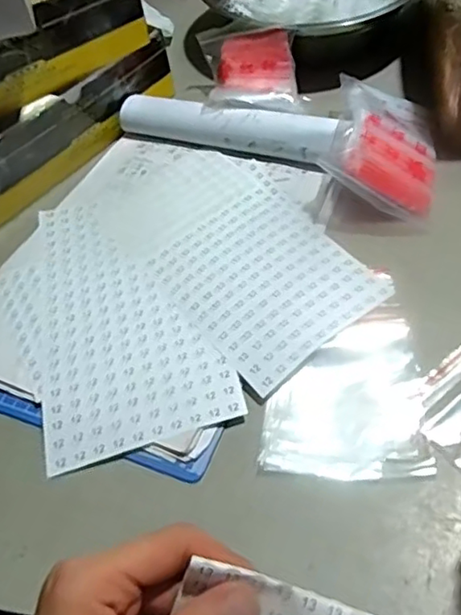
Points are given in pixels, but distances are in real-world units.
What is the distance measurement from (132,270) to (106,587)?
24.3cm

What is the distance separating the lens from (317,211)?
1.576 feet

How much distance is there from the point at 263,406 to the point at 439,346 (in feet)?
0.41

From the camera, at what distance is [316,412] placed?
37.8 cm

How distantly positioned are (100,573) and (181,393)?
136mm

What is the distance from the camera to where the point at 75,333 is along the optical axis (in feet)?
1.43

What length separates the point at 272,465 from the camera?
1.188 ft

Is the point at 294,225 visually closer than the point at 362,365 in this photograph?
No

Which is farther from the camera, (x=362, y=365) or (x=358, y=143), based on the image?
(x=358, y=143)

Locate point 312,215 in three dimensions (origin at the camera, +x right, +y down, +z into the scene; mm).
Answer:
(66, -75, 476)

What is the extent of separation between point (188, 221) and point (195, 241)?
0.074ft

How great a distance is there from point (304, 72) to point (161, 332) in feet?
1.13

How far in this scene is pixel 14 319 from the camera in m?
0.45

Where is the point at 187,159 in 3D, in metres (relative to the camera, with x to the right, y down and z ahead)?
(-0.039, -0.133, 0.532)

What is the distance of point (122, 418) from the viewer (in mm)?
389

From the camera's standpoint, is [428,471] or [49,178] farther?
[49,178]

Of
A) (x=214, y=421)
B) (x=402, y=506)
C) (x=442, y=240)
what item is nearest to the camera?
(x=402, y=506)

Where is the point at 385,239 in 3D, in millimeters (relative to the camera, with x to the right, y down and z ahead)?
(122, -54, 461)

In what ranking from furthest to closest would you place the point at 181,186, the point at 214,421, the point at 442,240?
the point at 181,186 → the point at 442,240 → the point at 214,421

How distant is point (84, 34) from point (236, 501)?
0.39 metres

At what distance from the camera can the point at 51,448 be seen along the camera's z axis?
38.6 cm

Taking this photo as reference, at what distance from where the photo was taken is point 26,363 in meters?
0.42

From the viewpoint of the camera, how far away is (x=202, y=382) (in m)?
0.40
